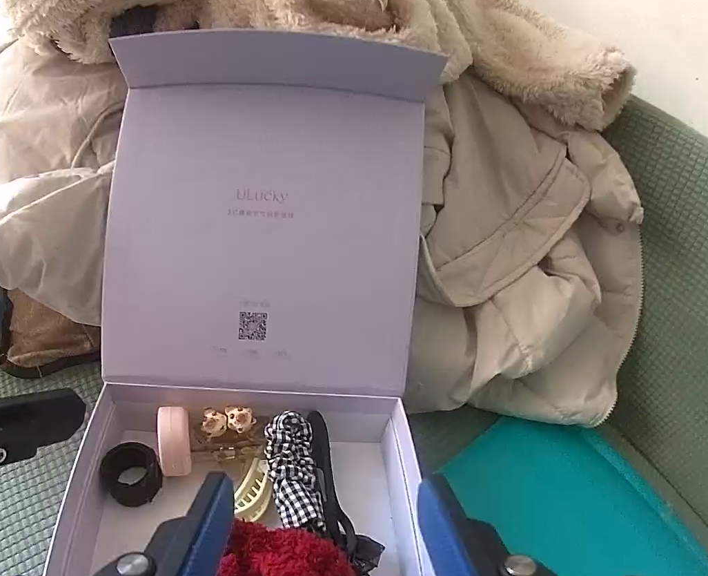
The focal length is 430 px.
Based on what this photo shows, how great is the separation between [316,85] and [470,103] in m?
0.170

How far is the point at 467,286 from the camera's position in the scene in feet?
1.144

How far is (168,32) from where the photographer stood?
225 mm

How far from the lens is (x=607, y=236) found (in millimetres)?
383

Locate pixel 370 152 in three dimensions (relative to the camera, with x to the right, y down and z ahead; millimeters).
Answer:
(13, -100, 302)

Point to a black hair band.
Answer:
(330,484)

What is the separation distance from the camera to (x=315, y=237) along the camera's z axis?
29.4cm

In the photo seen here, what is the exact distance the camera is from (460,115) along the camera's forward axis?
1.233 feet

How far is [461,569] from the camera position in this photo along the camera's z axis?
0.071m

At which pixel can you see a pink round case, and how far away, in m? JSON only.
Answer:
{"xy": [175, 443], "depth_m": 0.251}

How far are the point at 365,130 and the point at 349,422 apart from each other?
0.725 ft

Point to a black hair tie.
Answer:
[130,474]

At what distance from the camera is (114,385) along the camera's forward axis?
0.270m

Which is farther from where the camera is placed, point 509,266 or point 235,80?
point 509,266

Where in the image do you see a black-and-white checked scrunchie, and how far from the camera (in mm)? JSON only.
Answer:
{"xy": [291, 472], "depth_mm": 248}

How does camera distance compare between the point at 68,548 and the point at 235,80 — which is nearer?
the point at 68,548

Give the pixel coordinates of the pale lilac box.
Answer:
(409, 483)

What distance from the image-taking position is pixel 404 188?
305mm

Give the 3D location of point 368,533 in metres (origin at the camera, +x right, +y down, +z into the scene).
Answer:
(0.013, 0.171, 0.262)

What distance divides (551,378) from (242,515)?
0.972 ft

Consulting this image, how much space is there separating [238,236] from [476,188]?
214mm
